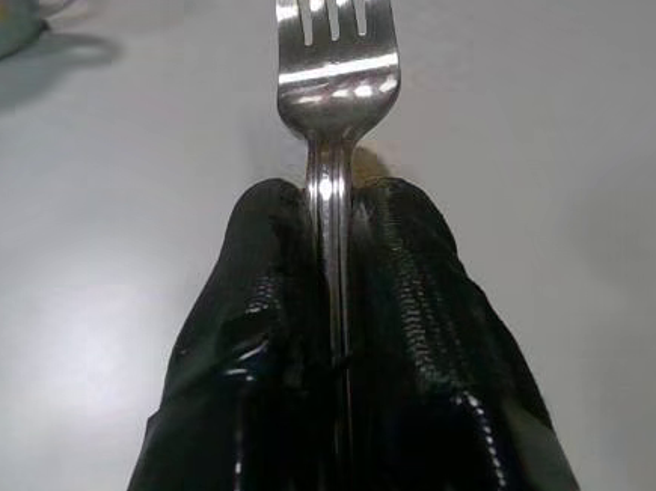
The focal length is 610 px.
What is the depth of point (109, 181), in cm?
24.9
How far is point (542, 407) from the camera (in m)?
0.064
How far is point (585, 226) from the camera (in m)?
0.231
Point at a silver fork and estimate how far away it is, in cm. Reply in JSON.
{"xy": [338, 82], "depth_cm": 11.7}
